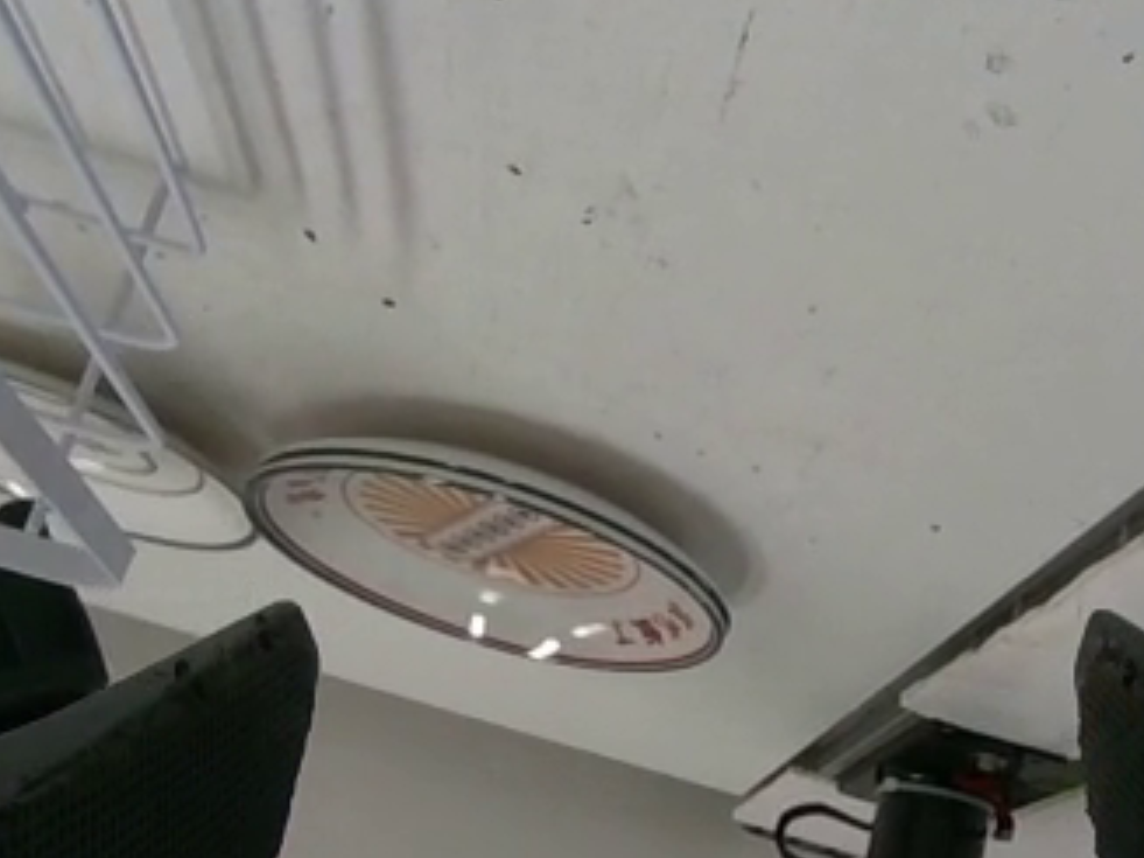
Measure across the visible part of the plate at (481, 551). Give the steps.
Actual size ~ 19.4 cm
Opposite edges: (255, 474), (726, 631)
Size in the image = sqrt((726 - 255)**2 + (631 - 474)**2) = 496 px
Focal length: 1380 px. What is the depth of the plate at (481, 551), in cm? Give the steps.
Depth = focal length * actual size / size in the image = 1380 * 19.4 / 496 = 54.0 cm
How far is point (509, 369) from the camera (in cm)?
44.9
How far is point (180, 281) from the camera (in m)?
0.450
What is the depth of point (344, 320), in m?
0.444
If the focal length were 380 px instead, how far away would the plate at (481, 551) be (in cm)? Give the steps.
Depth = focal length * actual size / size in the image = 380 * 19.4 / 496 = 14.9 cm
